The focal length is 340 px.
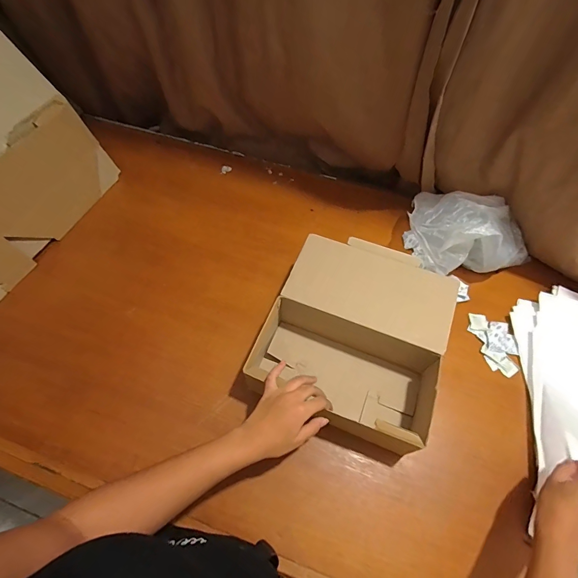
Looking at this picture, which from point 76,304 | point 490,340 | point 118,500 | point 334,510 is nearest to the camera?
point 118,500

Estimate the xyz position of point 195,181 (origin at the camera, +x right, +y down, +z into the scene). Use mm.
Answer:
(-223, -256, 824)

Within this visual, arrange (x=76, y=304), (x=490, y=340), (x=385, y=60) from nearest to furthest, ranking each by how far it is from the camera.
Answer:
1. (x=385, y=60)
2. (x=490, y=340)
3. (x=76, y=304)

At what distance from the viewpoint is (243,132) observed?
85.9 centimetres

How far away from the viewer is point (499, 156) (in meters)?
0.619

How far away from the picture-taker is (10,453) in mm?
528

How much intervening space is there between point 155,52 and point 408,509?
974 millimetres

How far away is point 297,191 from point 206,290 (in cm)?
34.8

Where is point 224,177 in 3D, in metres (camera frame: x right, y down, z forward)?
(-0.160, -0.275, 0.852)

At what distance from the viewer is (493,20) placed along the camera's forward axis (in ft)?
1.531

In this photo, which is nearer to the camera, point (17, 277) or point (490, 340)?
point (490, 340)

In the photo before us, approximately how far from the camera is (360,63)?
603 mm

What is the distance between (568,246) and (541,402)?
281 mm

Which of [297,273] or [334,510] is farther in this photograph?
[297,273]

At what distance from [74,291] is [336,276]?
533mm

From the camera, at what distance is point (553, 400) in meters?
0.560

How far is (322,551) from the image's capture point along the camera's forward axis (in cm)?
47.1

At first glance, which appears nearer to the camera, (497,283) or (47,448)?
(47,448)

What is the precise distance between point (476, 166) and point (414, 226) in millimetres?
180

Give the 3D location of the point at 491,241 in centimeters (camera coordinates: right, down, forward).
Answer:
(37.0, -8.6, 63.0)

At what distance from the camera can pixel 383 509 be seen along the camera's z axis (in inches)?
19.58

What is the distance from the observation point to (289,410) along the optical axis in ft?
1.457

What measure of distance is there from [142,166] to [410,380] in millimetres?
763
